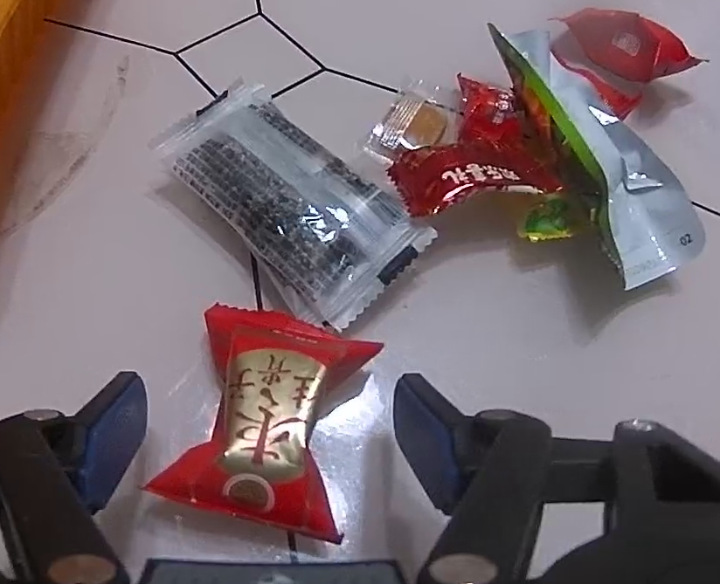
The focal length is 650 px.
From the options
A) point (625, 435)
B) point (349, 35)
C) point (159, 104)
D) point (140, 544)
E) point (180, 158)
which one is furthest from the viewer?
point (349, 35)

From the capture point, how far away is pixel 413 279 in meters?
0.217

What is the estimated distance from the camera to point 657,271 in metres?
0.211

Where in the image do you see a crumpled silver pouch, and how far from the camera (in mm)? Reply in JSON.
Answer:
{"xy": [613, 172], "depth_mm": 211}

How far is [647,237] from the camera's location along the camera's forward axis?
0.213m

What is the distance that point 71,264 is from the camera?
20.2 cm

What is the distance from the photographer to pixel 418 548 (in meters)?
0.178

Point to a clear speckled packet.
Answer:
(290, 202)

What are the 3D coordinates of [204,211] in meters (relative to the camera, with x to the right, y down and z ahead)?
(-0.053, -0.027, 0.218)

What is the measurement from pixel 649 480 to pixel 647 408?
0.140m

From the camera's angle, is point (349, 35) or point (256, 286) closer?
point (256, 286)

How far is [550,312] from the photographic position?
0.715ft

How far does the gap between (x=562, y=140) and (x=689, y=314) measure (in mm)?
83

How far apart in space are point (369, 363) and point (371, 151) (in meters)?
0.083

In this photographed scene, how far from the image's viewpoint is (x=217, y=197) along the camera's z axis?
199mm

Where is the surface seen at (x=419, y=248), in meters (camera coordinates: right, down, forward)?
(0.018, -0.013, 0.198)

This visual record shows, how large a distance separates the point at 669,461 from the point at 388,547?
0.353 ft

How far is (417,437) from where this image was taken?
13.5 centimetres

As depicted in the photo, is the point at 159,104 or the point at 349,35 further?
the point at 349,35
